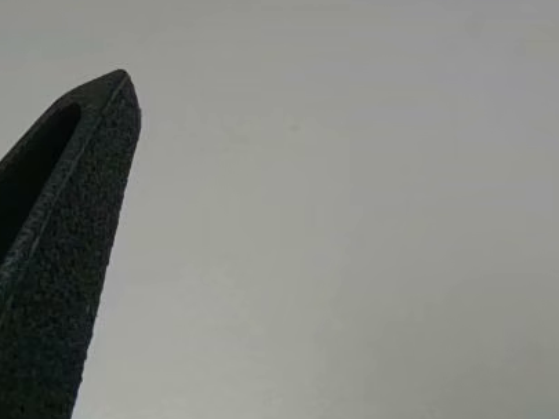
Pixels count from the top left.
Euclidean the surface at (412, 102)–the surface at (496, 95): 0.031 m
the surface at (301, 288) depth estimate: 0.272 m
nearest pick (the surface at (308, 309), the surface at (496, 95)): the surface at (308, 309)
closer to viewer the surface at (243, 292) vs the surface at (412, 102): the surface at (243, 292)
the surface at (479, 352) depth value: 0.246 m
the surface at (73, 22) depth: 0.389 m
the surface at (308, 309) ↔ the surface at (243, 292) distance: 0.021 m
